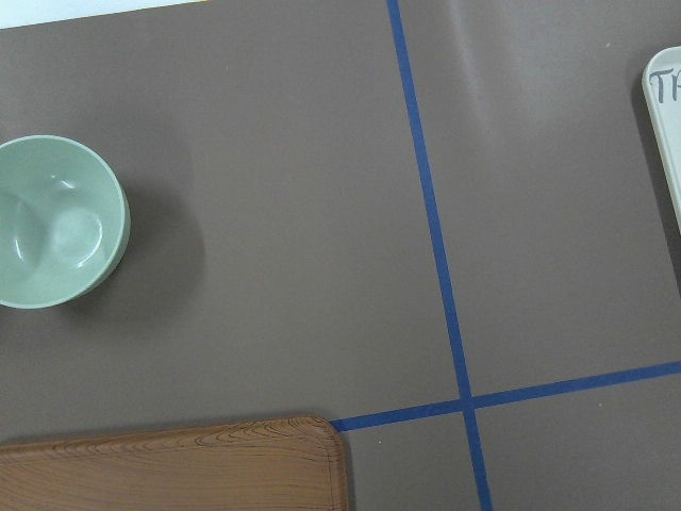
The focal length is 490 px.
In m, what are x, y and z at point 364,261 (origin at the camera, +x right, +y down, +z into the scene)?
(0.020, 0.003, 0.432)

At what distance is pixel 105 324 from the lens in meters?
0.419

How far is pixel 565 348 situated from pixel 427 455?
0.491 ft

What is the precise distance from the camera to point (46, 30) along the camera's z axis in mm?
456

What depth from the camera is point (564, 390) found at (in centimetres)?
42.1

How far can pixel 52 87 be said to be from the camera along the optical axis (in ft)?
1.469

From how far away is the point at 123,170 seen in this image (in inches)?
17.26

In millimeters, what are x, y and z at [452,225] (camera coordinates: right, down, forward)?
(99, -30, 439)

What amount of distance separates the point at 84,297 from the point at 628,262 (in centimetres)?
47.4

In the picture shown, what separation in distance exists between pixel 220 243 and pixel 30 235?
0.518 ft

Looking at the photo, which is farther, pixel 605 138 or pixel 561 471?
pixel 605 138

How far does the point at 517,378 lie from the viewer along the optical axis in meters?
0.421

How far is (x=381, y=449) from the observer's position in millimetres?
410

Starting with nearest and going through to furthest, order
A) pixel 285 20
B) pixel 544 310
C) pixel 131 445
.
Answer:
pixel 131 445 → pixel 544 310 → pixel 285 20

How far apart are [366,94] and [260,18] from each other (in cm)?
12.3

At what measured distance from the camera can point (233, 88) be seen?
1.482 ft

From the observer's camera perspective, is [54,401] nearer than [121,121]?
Yes

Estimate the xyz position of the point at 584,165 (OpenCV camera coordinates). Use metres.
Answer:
(0.221, -0.084, 0.449)

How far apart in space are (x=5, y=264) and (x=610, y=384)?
512 mm

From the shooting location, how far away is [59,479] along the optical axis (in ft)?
1.274

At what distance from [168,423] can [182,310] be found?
9.3cm

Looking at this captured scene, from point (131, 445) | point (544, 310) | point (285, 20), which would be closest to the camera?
point (131, 445)

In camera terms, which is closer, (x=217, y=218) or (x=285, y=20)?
(x=217, y=218)
